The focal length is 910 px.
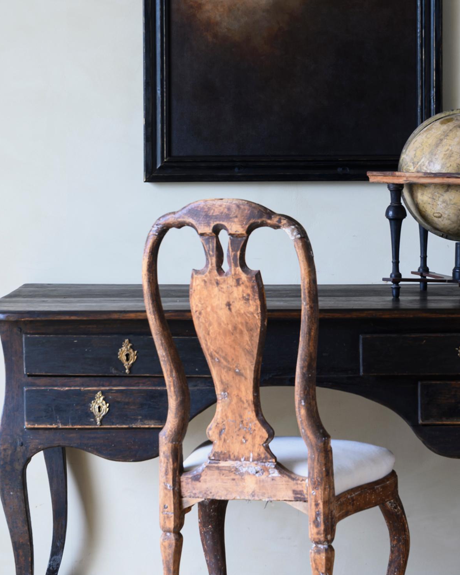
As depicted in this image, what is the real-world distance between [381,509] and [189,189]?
4.23 feet

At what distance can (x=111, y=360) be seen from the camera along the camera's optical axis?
2.69 meters

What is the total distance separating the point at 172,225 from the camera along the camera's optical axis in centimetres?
227

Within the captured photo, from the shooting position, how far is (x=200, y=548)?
3.30 meters

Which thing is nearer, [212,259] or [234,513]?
[212,259]

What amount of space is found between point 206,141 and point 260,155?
20 centimetres

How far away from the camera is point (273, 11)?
10.3 ft

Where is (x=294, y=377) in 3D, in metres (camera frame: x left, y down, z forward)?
(-0.19, 0.26, 2.69)

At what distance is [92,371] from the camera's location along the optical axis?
2690 mm

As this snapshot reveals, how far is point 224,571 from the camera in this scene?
292 cm

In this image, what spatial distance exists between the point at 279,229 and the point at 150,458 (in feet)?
2.54

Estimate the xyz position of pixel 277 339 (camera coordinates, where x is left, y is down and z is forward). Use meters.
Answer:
(-0.14, 0.15, 2.66)

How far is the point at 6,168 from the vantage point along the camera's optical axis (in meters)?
3.28

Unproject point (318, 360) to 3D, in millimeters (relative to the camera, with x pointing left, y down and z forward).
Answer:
(-255, 212, 2650)

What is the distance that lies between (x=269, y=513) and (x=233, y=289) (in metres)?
1.35

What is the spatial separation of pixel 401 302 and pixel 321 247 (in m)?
0.56

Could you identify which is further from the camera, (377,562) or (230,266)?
(377,562)

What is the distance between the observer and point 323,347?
8.67 feet

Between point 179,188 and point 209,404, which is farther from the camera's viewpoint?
point 179,188

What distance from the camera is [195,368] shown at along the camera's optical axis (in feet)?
8.77

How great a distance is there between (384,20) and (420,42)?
146mm
